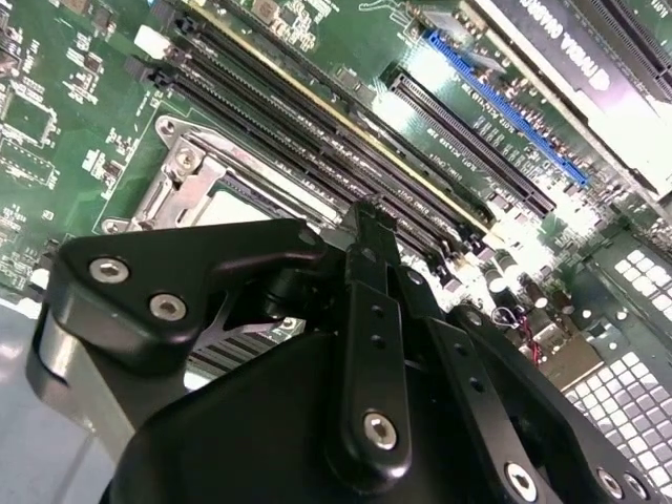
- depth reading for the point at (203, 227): 97 millimeters
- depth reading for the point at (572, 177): 170 millimeters
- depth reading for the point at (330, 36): 147 millimeters
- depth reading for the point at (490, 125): 166 millimeters
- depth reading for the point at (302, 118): 159 millimeters
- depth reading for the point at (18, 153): 167 millimeters
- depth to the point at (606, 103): 94 millimeters
